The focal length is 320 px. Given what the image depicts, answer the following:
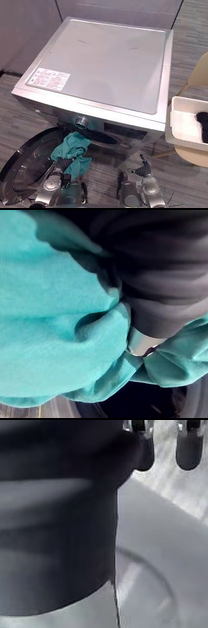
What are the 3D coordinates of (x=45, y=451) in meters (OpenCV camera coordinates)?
(-0.008, -0.010, 0.050)

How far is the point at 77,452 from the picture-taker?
0.169 feet

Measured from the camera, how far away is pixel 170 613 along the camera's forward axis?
34.4 cm

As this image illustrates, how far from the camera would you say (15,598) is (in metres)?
0.060

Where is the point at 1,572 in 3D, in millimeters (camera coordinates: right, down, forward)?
(-17, 8, 58)

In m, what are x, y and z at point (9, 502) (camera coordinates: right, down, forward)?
(-0.014, -0.003, 0.052)

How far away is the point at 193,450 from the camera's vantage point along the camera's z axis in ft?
0.546

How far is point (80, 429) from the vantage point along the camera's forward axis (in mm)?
50

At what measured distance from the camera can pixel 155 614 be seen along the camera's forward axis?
32.4cm

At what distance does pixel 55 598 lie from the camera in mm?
61

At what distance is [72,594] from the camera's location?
6.2 centimetres

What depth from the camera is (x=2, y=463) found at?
5.0 cm
